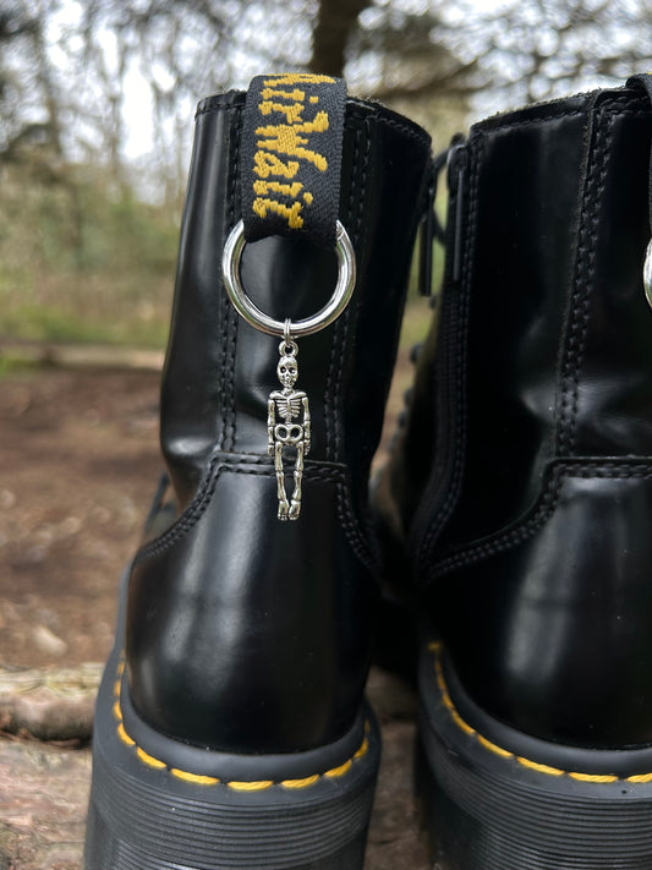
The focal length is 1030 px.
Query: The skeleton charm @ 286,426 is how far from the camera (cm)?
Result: about 23.9 centimeters
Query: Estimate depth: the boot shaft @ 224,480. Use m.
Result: about 0.254 meters
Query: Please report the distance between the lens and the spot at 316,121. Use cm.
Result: about 23.0 centimeters
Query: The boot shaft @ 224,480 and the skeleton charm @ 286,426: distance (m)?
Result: about 0.026 meters
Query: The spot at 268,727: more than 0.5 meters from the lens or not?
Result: no
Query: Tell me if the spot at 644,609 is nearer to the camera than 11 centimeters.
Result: no
